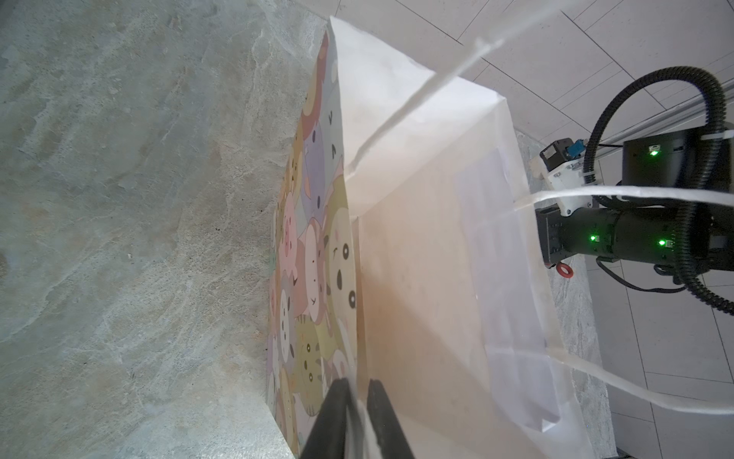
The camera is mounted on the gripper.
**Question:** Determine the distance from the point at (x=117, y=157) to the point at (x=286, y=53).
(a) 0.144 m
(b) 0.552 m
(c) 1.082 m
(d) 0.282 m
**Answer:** d

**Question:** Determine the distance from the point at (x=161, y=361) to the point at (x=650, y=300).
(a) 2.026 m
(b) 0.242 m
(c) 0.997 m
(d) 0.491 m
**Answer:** c

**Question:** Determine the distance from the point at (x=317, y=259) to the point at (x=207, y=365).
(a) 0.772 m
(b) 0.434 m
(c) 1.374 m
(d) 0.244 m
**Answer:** d

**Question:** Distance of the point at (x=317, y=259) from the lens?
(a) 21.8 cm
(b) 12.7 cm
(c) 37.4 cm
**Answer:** b

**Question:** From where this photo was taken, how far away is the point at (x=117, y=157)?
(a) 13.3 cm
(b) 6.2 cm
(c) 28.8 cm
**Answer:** c

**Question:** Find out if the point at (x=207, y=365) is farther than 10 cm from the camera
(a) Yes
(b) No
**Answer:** a

